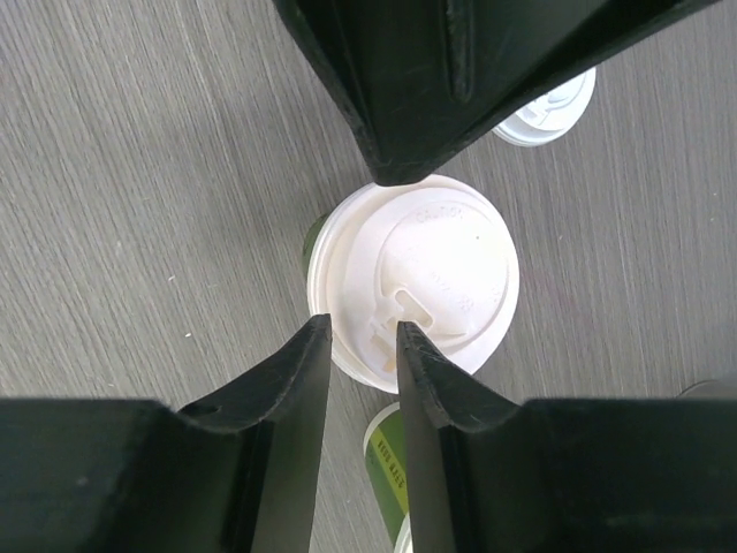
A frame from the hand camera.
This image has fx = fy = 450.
What is the distance between the camera and the spot at x=681, y=119 in cm? A rough figure will do. Tell me briefly.
Approximately 35 centimeters.

Tell me the distance between the camera and the spot at x=293, y=50. Measure in cm. A rough figure will do. Answer in a sentence.
I'd estimate 25 centimeters.

Looking at this photo, would you say the spot at x=318, y=507 is nearer to the camera than the spot at x=86, y=199?
no

Please determine how far apart the spot at x=318, y=507 and the spot at x=293, y=50 are. Measure in cm. A rough figure will do. Answer in a sentence.
I get 29 centimeters.

